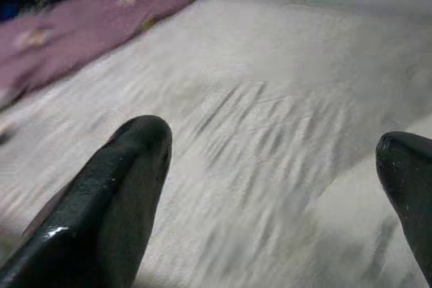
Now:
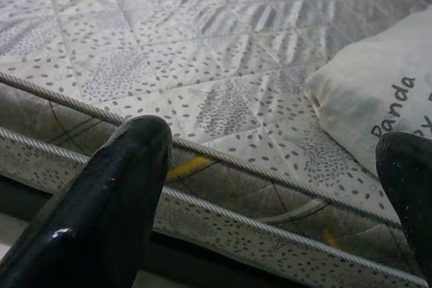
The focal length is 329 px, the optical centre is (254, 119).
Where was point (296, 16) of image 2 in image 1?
[301, 136]
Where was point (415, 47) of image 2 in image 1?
hidden
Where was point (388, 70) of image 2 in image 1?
[369, 210]
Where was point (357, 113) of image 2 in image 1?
[346, 254]
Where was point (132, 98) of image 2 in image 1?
hidden
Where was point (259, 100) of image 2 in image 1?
[259, 235]
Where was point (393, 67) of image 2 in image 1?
[374, 206]
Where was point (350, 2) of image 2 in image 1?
[359, 109]
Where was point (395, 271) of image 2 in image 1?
out of view
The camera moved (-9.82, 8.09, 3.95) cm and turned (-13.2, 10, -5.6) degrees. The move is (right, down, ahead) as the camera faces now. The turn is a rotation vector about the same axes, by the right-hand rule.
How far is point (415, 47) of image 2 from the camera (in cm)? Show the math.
Match in image 1: hidden, so can't triangulate
Depth by eye ≈ 40.3 cm
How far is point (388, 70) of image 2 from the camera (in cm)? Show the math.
Match in image 1: (369, 210)
Lens distortion: small
With the camera's turn undone = (369, 210) rotated by (13.2, -10, 5.6) degrees = (300, 137)
Shift in x = 300 - 388 = -88 px
Pixels from centre = 300 - 254 = 46 px
Depth = (focal length · move right - pixels from centre · move ahead) / shift = (329 · (-9.82) - 46 · 3.95) / (-88) = (-3230.78 - 181.7) / (-88) = -3412.48 / (-88) = 38.8 cm
